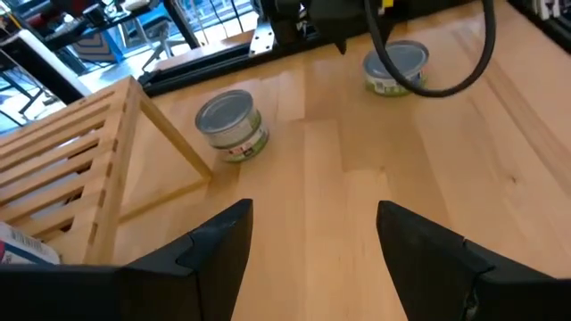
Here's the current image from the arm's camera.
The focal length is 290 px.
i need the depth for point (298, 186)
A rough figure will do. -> 35 centimeters
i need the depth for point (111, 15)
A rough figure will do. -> 173 centimeters
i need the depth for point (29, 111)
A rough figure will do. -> 304 centimeters
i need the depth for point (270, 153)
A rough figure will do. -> 40 centimeters
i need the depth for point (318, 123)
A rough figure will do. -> 41 centimeters
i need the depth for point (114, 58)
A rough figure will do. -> 328 centimeters
